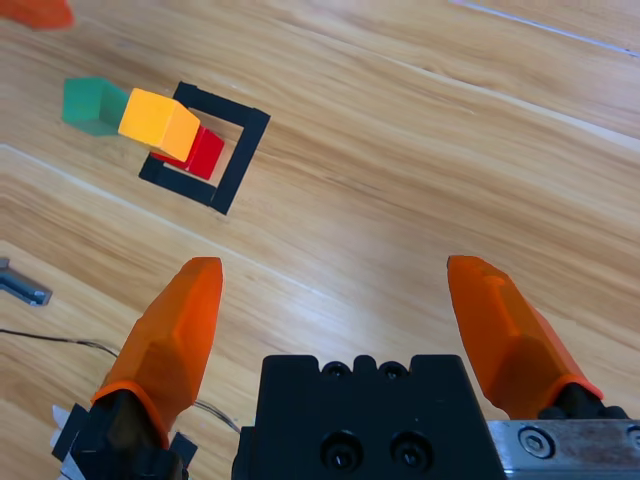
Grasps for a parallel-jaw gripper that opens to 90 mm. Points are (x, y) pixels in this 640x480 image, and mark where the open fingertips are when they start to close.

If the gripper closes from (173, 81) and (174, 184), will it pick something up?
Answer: Yes

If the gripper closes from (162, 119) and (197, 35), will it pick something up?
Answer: No

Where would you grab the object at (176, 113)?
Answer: [[154, 164], [184, 99]]

